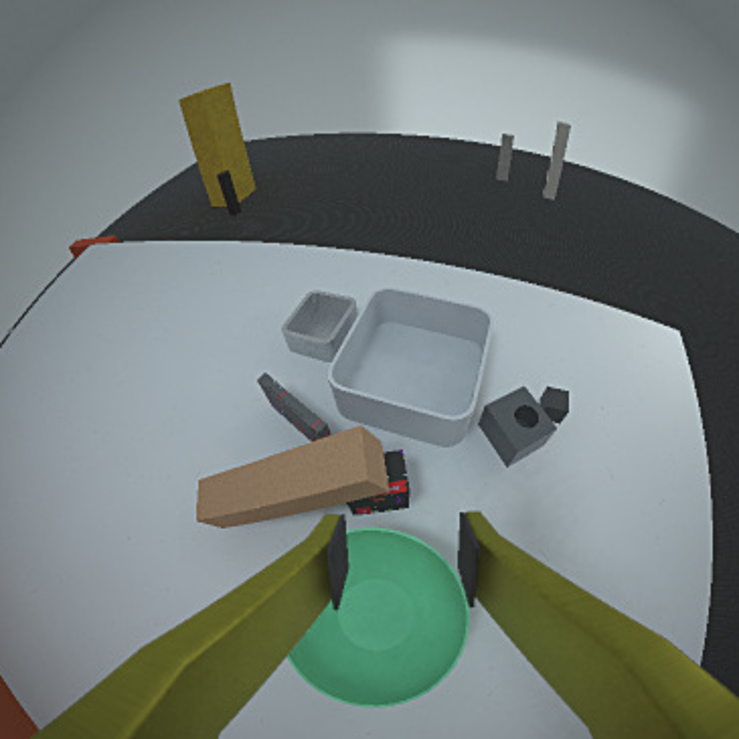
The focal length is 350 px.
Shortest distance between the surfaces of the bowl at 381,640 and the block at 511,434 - 16 cm
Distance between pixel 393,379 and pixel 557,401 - 25 cm
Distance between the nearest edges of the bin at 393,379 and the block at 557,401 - 10 cm
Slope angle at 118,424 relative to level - 0°
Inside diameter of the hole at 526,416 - 3 cm
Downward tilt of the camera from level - 52°
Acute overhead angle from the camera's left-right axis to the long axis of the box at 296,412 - 42°
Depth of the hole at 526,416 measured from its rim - 4 cm
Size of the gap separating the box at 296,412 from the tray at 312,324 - 9 cm
